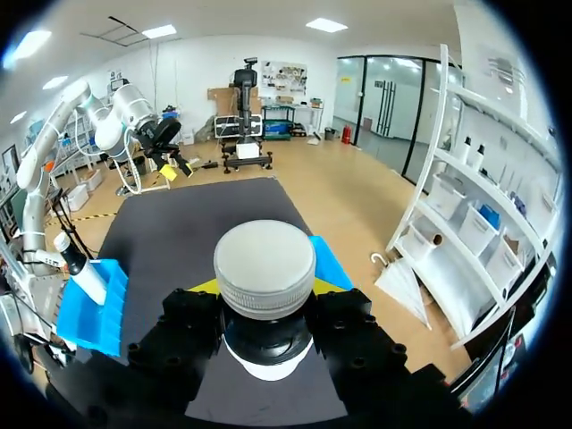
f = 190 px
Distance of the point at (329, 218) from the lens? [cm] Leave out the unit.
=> 185.4
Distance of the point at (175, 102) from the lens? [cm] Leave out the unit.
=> 318.9
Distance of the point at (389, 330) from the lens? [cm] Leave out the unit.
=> 87.8
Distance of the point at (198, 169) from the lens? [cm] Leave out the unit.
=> 259.6
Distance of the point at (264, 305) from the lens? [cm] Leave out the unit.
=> 6.8
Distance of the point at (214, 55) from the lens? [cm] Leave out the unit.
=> 287.5
